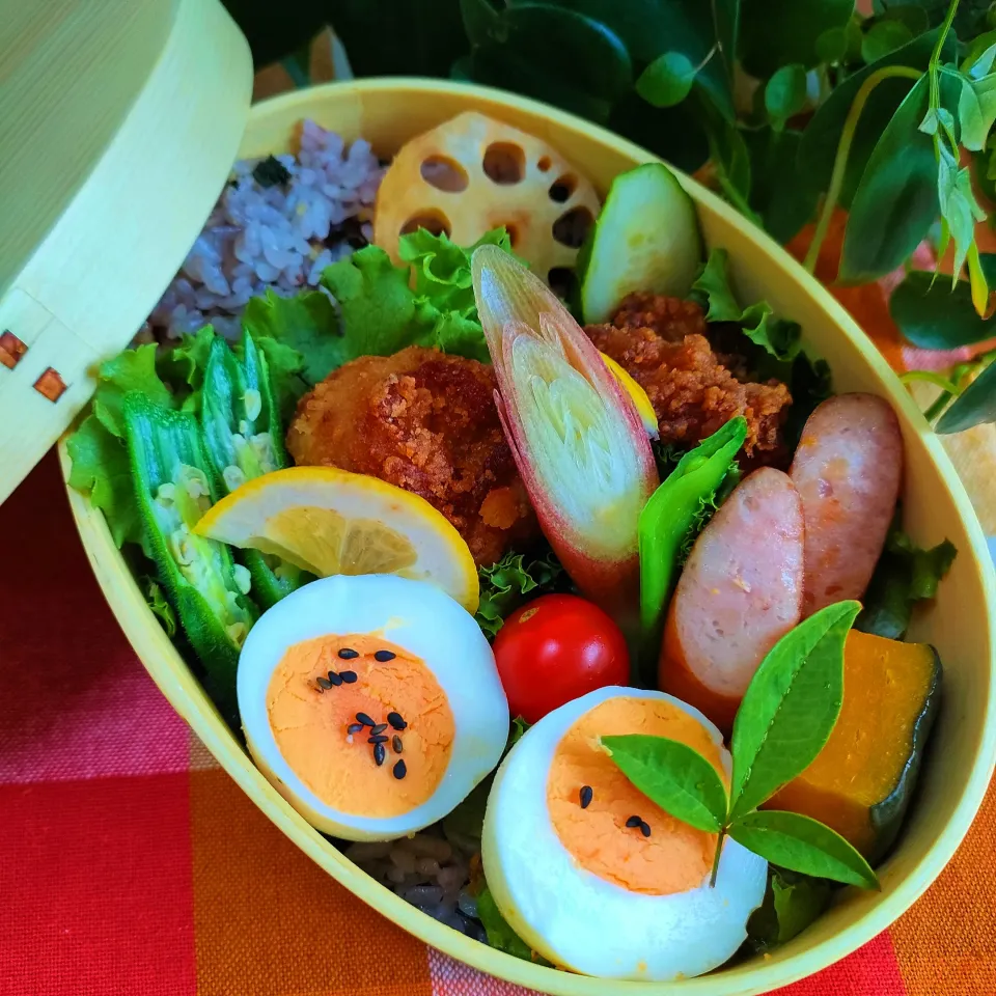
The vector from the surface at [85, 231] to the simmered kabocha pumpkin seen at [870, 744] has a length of 15.5 centimeters.
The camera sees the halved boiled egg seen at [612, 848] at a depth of 21.7 centimeters.
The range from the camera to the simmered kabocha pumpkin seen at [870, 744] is 22.4 centimeters.
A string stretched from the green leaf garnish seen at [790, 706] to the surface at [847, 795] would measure 1.9 centimeters.
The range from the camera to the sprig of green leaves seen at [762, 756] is 21.5 centimeters.
